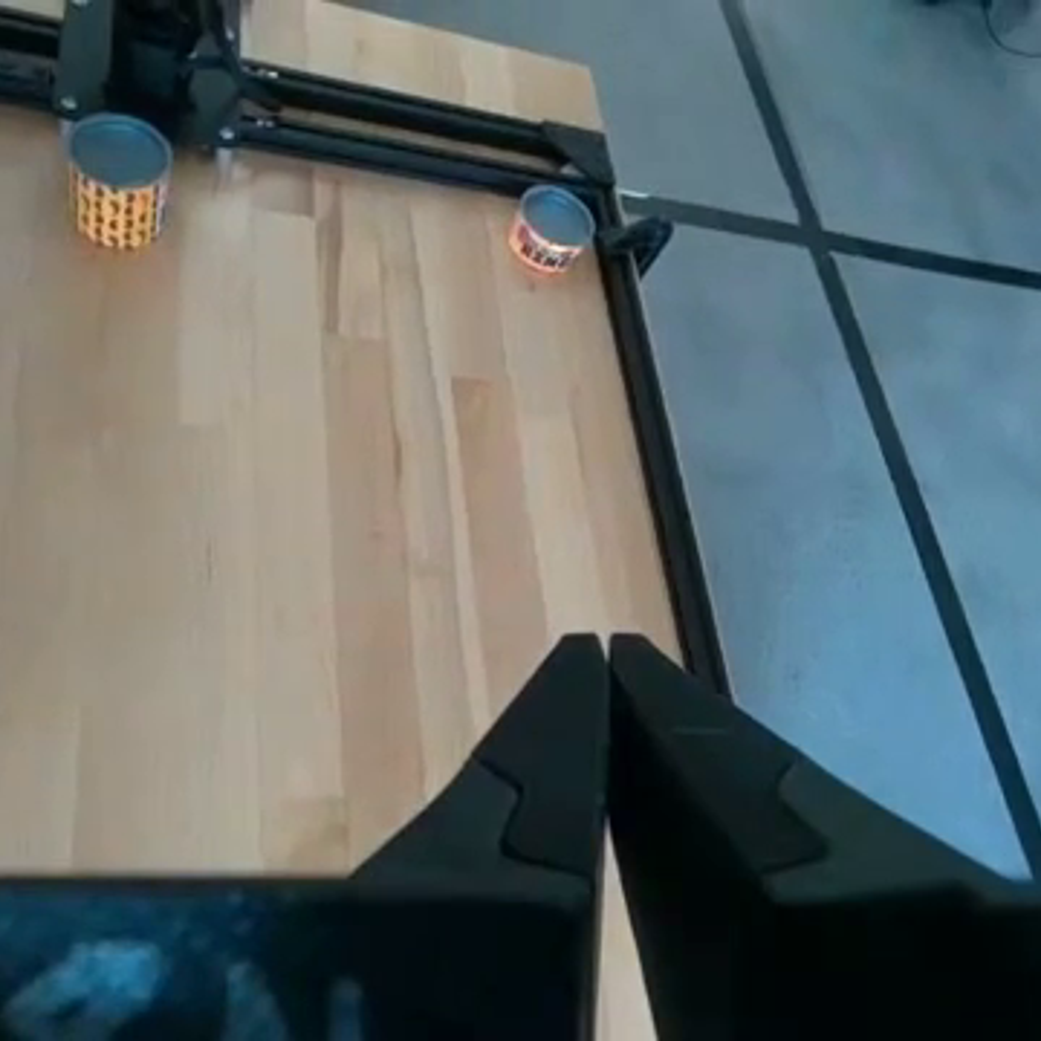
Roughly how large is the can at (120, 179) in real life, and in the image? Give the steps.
Actual span ≈ 8.3 cm
Opposite edges: (120, 117), (120, 247)
Span in the image = 247 - 117 = 130 px
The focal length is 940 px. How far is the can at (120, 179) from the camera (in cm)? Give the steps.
Distance from the camera = focal length * actual span / span in the image = 940 * 8.3 / 130 = 60.0 cm
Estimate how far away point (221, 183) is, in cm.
69.6
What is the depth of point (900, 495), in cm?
209.2
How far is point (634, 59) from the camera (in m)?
2.484
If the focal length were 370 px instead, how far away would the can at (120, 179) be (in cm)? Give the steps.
Distance from the camera = focal length * actual span / span in the image = 370 * 8.3 / 130 = 23.6 cm
